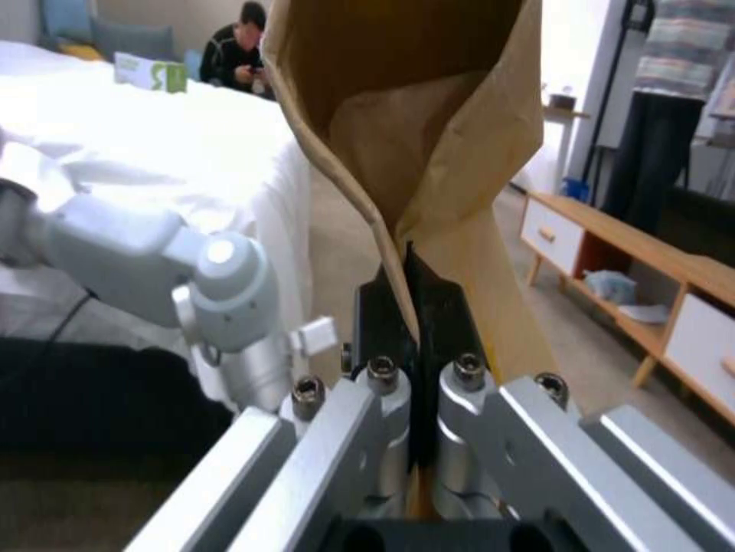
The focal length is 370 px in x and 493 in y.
[request] How far from the camera would you say point (690, 234) is? Answer in meters.
[reply] Approximately 1.55 m.
[request] From where this photo was taken, how far away is point (371, 263)? Answer in meters.
[reply] Approximately 1.98 m.
[request] How much distance lies between point (564, 221) and point (371, 263), point to point? Answer in meters.
[reply] Approximately 0.98 m.
[request] Roughly how far is point (691, 221) from point (266, 208) in the actual scene? Answer in meters.
[reply] Approximately 1.78 m.
[request] depth from camera for point (564, 221)
Answer in meters.
[reply] Approximately 1.84 m.
[request] What's the distance from my viewpoint to point (687, 325)? Answer in meters.
[reply] Approximately 1.25 m.
